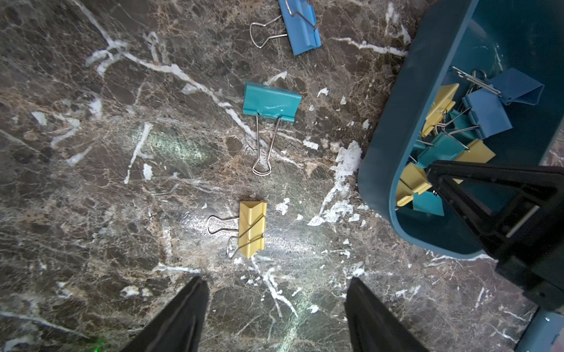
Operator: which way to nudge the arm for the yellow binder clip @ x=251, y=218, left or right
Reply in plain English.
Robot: Hmm, left.
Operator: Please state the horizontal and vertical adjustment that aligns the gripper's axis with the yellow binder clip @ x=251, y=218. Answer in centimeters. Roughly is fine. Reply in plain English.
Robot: Aligning the claw with the yellow binder clip @ x=251, y=218 in the gripper's frame takes 2 centimeters left and 3 centimeters down.
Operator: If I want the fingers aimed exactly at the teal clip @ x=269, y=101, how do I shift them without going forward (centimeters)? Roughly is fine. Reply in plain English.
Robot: Translate 1 centimeter to the left and 6 centimeters up.
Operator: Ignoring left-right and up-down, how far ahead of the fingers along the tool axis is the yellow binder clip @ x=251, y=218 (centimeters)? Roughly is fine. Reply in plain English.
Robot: It's 9 centimeters.
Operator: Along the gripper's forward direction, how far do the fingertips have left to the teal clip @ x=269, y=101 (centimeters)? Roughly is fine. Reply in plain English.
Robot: 12 centimeters or so.
